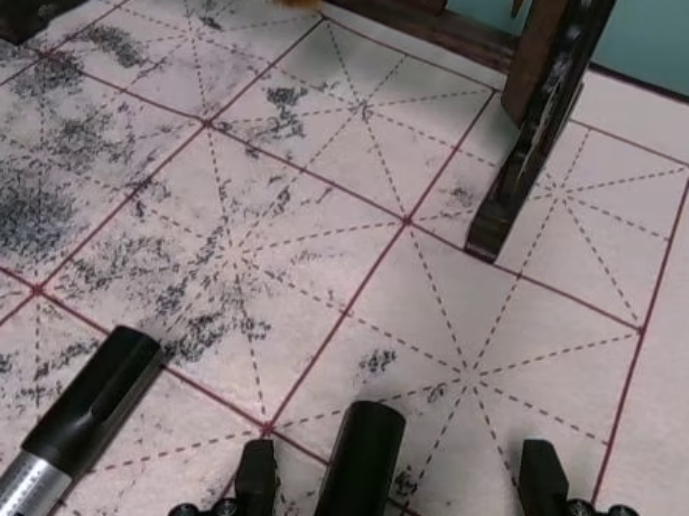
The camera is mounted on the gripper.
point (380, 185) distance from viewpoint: 26 cm.
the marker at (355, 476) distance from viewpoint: 17 cm.
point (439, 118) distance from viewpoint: 29 cm.
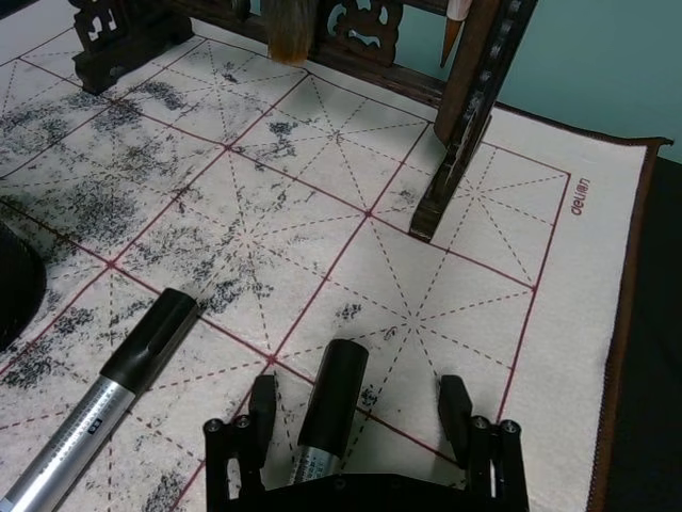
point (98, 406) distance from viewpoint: 16 cm.
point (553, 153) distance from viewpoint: 28 cm.
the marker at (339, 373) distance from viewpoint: 17 cm.
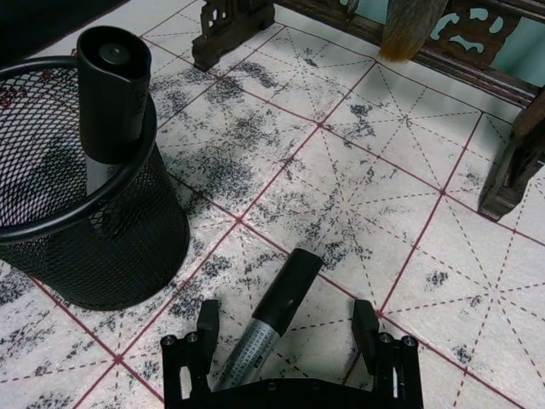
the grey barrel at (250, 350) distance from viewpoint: 16 cm.
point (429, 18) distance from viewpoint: 18 cm.
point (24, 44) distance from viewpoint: 30 cm.
